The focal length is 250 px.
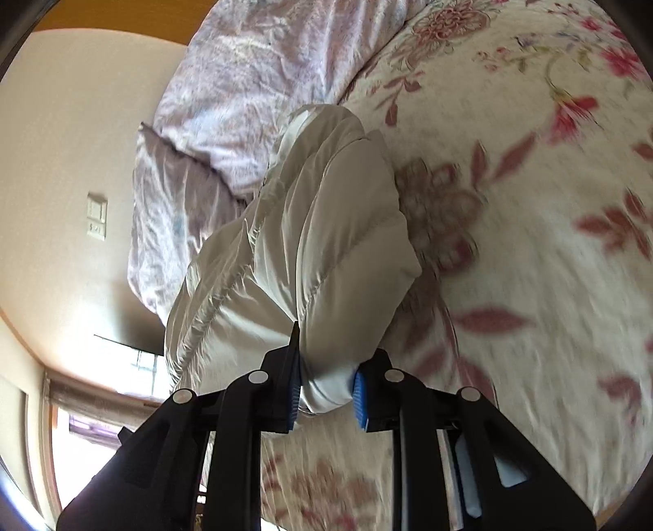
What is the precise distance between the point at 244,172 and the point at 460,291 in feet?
1.384

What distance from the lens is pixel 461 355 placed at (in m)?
0.106

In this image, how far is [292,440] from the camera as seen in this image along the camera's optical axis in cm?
18.8

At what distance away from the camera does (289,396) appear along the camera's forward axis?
0.071 metres

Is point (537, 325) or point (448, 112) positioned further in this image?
point (448, 112)

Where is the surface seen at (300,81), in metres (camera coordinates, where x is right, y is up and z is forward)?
(-0.040, 0.281, 0.310)

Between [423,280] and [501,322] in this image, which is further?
[423,280]

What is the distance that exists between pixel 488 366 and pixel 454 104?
0.178 metres

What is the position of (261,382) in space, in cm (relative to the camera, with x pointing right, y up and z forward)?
(-2.0, -3.7, 7.2)

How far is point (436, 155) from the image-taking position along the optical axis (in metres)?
0.151

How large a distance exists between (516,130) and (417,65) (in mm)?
164

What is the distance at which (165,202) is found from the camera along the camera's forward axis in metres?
0.463

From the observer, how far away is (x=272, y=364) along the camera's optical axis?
85 millimetres

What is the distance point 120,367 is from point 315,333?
354.0cm

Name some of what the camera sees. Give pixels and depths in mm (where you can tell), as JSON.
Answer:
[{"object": "lilac bedding", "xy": [245, 82], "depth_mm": 301}, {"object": "beige wall", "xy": [61, 143]}, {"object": "wall switch plate", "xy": [98, 216]}, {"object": "white puffer jacket", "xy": [327, 245], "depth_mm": 97}]

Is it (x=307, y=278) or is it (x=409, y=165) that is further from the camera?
(x=409, y=165)

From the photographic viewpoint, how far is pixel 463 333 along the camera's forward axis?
10.8 cm

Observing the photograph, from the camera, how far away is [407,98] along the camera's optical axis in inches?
7.55
